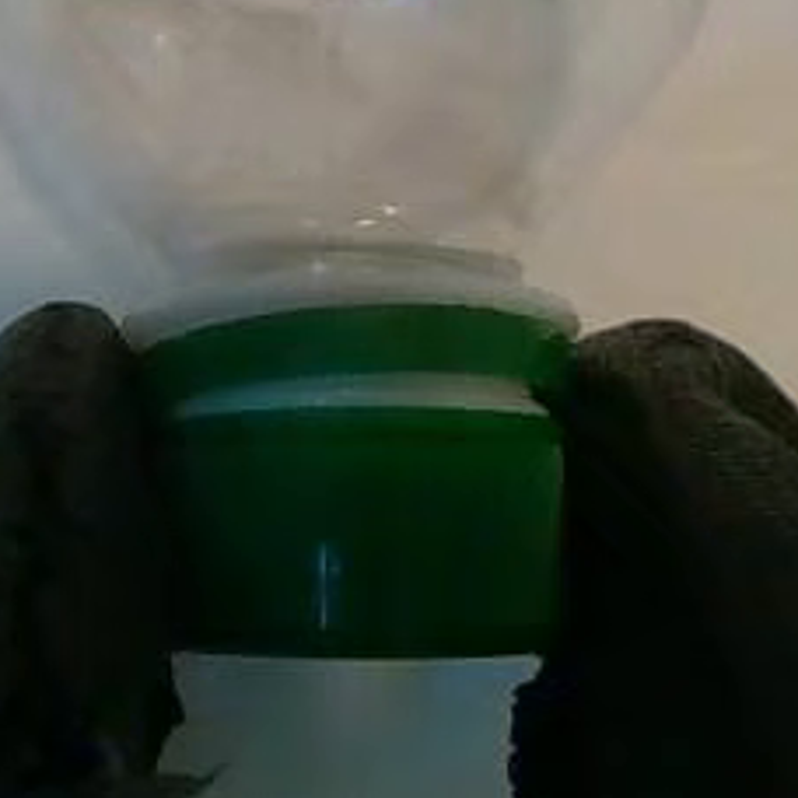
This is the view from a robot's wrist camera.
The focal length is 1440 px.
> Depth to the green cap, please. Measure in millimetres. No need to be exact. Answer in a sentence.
The camera is 80 mm from the green cap.
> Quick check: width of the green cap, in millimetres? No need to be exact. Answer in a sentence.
I'd estimate 23 mm.
